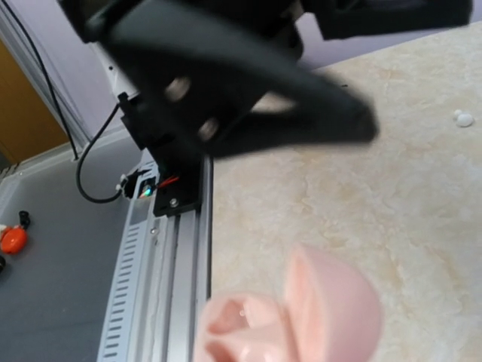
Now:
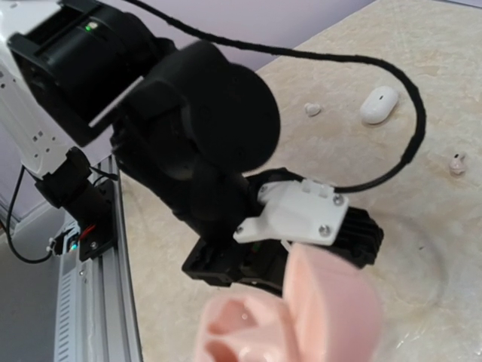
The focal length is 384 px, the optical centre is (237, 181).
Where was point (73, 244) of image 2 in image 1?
[147, 189]
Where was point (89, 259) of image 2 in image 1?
[165, 217]
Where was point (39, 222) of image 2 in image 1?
[112, 149]
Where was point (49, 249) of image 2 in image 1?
[119, 187]
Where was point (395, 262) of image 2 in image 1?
out of view
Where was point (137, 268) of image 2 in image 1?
[220, 248]
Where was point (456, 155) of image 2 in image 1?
out of view
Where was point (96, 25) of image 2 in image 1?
moved
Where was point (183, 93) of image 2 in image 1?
moved
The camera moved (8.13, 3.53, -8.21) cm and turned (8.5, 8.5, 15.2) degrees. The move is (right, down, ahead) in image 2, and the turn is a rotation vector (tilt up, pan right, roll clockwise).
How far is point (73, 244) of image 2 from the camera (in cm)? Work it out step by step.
In image 1: (147, 189)
Lens distortion: too large to triangulate
Estimated depth ≈ 62.9 cm
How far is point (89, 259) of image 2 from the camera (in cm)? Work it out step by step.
In image 1: (165, 217)
Lens distortion: too large to triangulate
Estimated depth ≈ 56.2 cm
